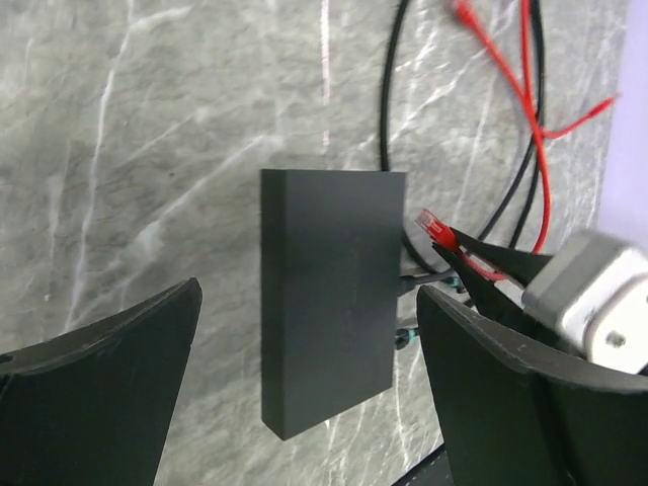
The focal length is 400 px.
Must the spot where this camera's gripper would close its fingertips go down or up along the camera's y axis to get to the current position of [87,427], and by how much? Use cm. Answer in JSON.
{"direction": "down", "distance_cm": 1.9}

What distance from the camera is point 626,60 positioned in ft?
2.02

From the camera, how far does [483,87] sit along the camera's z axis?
0.36m

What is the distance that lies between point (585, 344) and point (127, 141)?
20.2 centimetres

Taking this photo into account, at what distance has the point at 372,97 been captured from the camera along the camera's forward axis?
0.27 meters

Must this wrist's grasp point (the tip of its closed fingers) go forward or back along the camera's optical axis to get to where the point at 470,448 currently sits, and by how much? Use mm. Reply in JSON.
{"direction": "back", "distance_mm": 53}

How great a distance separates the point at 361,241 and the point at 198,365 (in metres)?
0.12

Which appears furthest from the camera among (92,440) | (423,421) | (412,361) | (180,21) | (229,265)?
(423,421)

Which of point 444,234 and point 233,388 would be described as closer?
point 233,388

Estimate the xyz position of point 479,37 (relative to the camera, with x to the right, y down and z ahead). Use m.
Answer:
(0.135, -0.179, 0.339)

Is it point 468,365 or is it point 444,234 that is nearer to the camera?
point 468,365

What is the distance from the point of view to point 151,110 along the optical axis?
18.0cm

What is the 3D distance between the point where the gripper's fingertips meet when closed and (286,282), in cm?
6.7

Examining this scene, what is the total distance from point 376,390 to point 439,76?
0.25 metres

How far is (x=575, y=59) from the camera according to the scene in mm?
482

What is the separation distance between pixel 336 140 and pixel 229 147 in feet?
0.25

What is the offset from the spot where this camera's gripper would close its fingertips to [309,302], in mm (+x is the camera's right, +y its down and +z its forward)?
(-2, 15, 79)

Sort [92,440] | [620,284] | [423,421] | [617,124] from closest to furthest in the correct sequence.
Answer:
[92,440]
[620,284]
[423,421]
[617,124]

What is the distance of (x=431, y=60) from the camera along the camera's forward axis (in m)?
0.30

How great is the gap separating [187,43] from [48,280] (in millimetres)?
123

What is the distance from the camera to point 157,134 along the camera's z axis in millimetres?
183

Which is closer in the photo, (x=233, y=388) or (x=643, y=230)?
(x=233, y=388)

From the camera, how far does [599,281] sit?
0.455 feet

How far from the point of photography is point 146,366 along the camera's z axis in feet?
0.35

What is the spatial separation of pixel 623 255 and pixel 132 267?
201 mm

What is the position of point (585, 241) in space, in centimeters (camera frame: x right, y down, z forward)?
(10.3, -0.2, 15.4)

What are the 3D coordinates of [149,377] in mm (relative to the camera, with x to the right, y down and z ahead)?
(-47, 36, 108)
